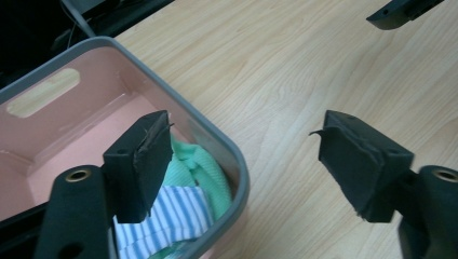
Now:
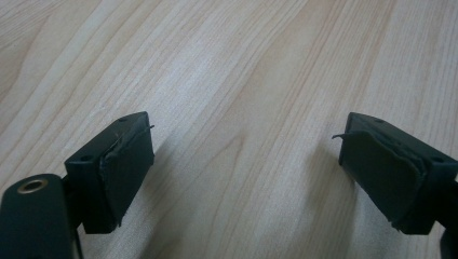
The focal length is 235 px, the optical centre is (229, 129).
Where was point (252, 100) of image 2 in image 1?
hidden
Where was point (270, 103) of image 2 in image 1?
hidden
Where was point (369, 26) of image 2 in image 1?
out of view
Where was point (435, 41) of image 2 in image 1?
out of view
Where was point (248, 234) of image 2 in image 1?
out of view
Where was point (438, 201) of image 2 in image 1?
on the gripper
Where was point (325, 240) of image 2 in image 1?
out of view
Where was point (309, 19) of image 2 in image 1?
[427, 152]
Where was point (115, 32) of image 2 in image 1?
[306, 138]
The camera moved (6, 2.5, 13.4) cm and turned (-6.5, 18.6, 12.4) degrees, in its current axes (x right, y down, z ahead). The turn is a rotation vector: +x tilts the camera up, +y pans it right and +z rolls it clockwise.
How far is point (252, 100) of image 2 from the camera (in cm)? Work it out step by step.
Same point in image 1: hidden, so can't triangulate
Depth ≈ 11.4 cm
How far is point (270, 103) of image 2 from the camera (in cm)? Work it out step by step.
Same point in image 1: hidden, so can't triangulate
Depth ≈ 11.4 cm
